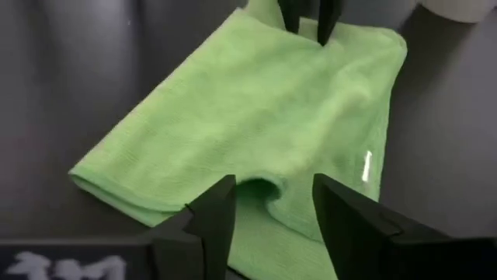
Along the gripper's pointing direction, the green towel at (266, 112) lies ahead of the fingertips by 9.1 cm.
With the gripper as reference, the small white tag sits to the right.
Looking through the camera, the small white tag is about 18.4 cm away.
